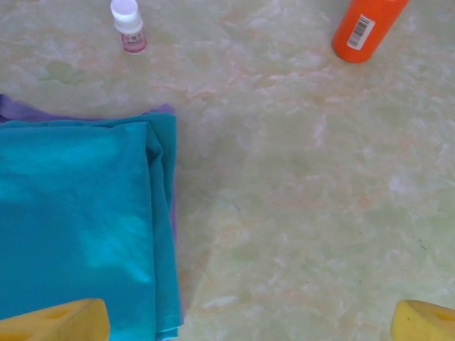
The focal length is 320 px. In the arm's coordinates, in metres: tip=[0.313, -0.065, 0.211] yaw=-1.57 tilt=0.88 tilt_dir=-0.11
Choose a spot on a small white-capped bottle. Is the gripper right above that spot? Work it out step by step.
Small white-capped bottle: at (128, 16)
Going straight down, the gripper lands at: (217, 309)
Error right in the picture ≈ -0.102 m
Error up in the picture ≈ 0.261 m
Picture right, in the arm's axes = (cos(yaw), sin(yaw)) = (cos(-1.57), sin(-1.57)) = (0.001, -1.000)
Picture up, in the arm's axes = (-sin(yaw), cos(yaw)) = (1.000, 0.001)
Move = error right · picture right + error up · picture up = -0.102 · (0.001, -1.000) + 0.261 · (1.000, 0.001) = (0.261, 0.102) m
Target = tip + move = (0.313, -0.065) + (0.261, 0.102) = (0.574, 0.037) m
Distance to move = √(0.261² + 0.102²) = 0.280 m
Lined up (within 0.02 m)? 0.280 ≥ 0.02, so no
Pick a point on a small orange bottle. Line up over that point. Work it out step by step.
Small orange bottle: at (368, 20)
Going straight down, the gripper lands at: (217, 309)
Error right in the picture ≈ 0.137 m
Error up in the picture ≈ 0.282 m
Picture right, in the arm's axes = (cos(yaw), sin(yaw)) = (cos(-1.57), sin(-1.57)) = (0.001, -1.000)
Picture up, in the arm's axes = (-sin(yaw), cos(yaw)) = (1.000, 0.001)
Move = error right · picture right + error up · picture up = 0.137 · (0.001, -1.000) + 0.282 · (1.000, 0.001) = (0.282, -0.137) m
Target = tip + move = (0.313, -0.065) + (0.282, -0.137) = (0.595, -0.202) m
Distance to move = √(0.282² + (-0.137)²) = 0.314 m
Already lined up (within 0.02 m)? 0.314 ≥ 0.02, so no
